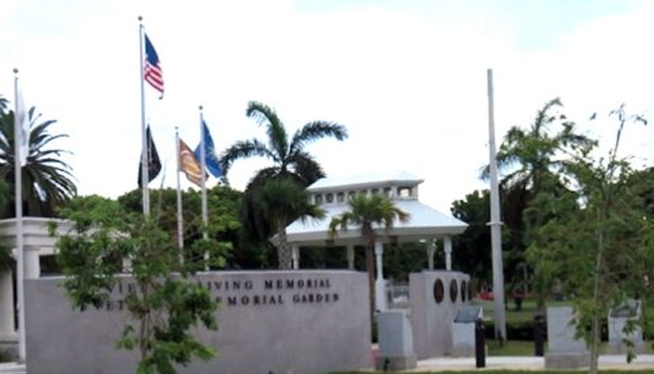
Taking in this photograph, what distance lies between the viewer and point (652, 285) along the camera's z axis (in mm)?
10738

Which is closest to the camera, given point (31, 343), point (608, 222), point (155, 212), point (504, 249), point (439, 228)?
point (608, 222)

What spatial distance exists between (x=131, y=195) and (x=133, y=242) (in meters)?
51.5

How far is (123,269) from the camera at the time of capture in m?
15.3

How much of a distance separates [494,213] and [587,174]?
2315 centimetres

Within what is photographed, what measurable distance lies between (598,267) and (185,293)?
6258 mm

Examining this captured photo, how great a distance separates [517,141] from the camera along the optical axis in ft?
39.3

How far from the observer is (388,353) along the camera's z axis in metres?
23.7

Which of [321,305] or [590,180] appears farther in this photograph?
[321,305]

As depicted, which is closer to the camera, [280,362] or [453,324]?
[280,362]

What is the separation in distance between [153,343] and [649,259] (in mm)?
7151

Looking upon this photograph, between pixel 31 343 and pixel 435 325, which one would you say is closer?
pixel 31 343

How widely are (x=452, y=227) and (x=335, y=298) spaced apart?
1835 cm

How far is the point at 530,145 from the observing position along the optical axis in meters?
11.3

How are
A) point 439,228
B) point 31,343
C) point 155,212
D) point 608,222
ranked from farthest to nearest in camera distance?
point 439,228
point 31,343
point 155,212
point 608,222

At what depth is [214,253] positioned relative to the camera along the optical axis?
50.6 feet

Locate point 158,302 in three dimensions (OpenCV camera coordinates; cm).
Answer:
(-228, 156, 1467)

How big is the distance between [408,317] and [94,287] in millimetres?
12218

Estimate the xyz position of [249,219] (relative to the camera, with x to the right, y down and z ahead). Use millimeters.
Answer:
(-2878, 1207, 40310)

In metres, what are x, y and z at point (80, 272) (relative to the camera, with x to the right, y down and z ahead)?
(-3.38, 1.17, 14.88)

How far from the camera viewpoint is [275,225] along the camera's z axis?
39.9 m

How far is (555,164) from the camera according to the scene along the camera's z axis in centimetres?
1141

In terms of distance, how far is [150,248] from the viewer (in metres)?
14.9
